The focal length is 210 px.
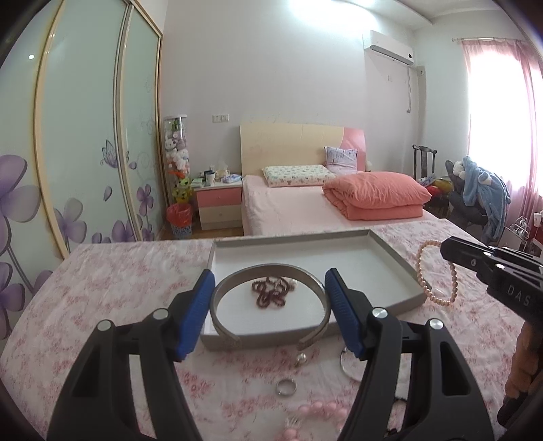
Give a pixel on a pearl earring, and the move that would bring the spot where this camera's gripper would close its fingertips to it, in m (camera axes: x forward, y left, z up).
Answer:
(302,358), offset (0.065, -0.036, -0.119)

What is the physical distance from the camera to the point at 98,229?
3.061 feet

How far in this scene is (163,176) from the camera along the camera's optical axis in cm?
205.7

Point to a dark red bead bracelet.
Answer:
(270,293)

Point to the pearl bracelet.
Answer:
(424,271)

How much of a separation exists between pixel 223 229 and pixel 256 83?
161.5cm

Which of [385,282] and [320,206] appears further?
[320,206]

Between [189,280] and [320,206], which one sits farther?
[320,206]

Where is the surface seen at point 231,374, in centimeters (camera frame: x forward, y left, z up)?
(18.3, 4.3, -16.9)

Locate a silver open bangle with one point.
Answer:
(268, 271)

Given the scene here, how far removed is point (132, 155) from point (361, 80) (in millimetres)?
2679

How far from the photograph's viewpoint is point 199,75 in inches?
68.78

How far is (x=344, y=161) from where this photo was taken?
218.9 cm

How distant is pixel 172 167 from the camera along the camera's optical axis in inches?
75.87

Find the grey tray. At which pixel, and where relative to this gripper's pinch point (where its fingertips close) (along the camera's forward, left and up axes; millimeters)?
(404,271), offset (178, -238, -55)

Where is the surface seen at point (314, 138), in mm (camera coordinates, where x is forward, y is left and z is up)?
(2187, -487, 929)

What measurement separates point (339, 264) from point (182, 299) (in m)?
0.331

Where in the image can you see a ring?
[287,387]

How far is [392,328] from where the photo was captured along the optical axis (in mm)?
60

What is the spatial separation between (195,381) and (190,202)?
209.1 centimetres

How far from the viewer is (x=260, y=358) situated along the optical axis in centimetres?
20.5

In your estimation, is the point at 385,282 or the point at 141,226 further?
the point at 141,226

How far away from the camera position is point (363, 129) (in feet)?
7.552
